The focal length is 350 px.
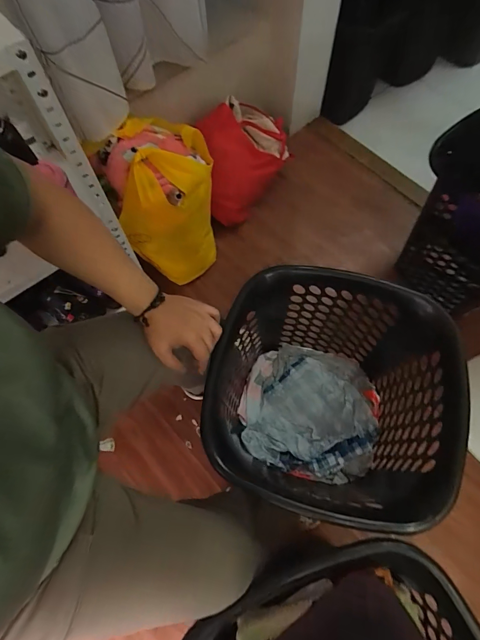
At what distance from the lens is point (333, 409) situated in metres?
0.83

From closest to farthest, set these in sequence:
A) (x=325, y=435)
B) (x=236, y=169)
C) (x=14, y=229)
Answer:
(x=14, y=229) → (x=325, y=435) → (x=236, y=169)

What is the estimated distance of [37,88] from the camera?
0.50 m

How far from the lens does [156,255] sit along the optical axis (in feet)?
3.33

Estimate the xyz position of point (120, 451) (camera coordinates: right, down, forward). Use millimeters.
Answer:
(-310, 341, 909)

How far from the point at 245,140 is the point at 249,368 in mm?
746

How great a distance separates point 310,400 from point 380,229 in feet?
2.29

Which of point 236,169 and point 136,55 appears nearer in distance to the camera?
point 136,55

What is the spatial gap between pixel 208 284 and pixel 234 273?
0.10 metres

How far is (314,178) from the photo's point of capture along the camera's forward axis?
1.31m

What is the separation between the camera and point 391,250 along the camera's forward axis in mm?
1127

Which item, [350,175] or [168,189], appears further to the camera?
[350,175]

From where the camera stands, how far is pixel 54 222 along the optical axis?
41.2 cm

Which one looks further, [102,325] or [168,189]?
[168,189]

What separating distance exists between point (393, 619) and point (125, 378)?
1.655 feet

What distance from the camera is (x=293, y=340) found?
881 mm

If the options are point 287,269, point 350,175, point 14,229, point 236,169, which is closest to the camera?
point 14,229

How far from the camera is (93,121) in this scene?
823 mm

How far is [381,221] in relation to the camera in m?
1.22

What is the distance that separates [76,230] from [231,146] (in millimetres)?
853

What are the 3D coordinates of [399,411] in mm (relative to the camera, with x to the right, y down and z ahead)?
(331, 191, 727)

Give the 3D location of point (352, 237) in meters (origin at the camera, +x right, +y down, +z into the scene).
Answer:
(0.399, -0.292, 1.239)

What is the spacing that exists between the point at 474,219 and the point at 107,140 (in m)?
0.87
